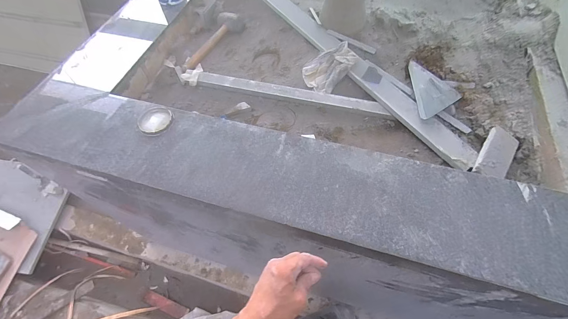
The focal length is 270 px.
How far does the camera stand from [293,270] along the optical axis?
0.416m

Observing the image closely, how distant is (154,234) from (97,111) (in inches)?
35.56

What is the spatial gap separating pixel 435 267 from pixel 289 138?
0.403m

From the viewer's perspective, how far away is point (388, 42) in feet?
3.266

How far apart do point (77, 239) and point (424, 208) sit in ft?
6.886

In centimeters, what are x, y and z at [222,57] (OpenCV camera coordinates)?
(-23.5, -38.8, 104.3)

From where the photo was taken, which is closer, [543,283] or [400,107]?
[543,283]

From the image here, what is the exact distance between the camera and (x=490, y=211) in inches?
21.88

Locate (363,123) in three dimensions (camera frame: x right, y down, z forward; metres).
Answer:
(0.248, -0.112, 0.854)

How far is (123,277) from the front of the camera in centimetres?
176.4

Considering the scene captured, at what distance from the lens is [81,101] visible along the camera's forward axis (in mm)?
795

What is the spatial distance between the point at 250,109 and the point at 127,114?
34.9 centimetres

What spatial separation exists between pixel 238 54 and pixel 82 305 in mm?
1604

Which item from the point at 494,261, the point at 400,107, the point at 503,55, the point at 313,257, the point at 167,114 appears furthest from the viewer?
the point at 503,55

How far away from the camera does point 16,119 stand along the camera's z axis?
30.82 inches

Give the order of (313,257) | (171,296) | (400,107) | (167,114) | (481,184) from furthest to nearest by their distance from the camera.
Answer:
(171,296) > (400,107) > (167,114) > (481,184) > (313,257)

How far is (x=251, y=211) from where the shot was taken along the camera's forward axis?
57.2 cm

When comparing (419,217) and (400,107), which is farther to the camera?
(400,107)

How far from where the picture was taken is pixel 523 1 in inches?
40.23

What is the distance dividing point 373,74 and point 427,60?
220 millimetres

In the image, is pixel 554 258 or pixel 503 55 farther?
pixel 503 55

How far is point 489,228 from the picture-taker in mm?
536

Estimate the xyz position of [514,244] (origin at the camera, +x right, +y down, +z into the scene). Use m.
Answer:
(0.435, 0.160, 0.518)
